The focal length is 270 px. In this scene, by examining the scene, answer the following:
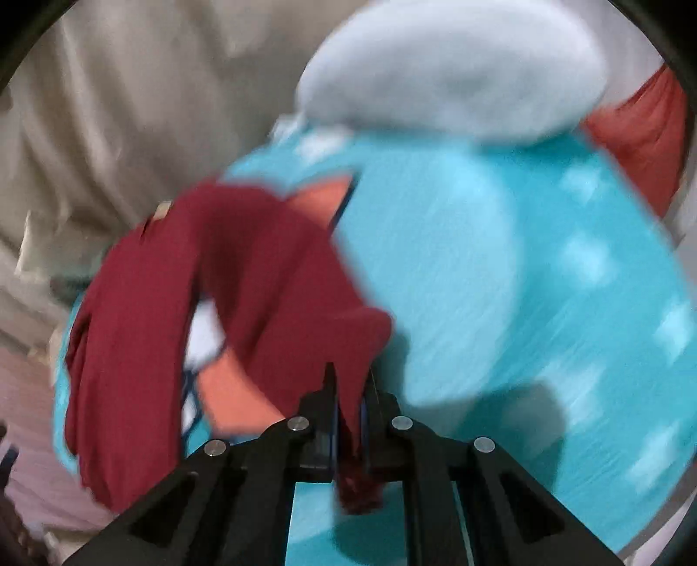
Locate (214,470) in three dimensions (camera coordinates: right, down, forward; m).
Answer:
(-0.036, 0.051, 0.053)

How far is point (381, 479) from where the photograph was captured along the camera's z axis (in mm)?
64

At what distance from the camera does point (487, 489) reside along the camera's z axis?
0.152 ft

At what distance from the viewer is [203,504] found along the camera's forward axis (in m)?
0.040

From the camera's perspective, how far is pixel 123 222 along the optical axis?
453mm

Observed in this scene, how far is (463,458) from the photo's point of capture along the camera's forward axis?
63 millimetres

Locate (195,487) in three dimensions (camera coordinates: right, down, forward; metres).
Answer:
(-0.040, 0.052, 0.046)

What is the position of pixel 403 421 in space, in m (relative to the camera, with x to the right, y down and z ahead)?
(0.018, 0.044, 0.075)

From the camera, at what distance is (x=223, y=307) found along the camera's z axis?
0.186 m

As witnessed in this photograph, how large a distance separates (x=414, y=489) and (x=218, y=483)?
0.051 meters

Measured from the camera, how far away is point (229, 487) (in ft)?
0.177

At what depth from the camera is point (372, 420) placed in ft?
0.260

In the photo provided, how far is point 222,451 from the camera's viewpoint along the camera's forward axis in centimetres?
6.1
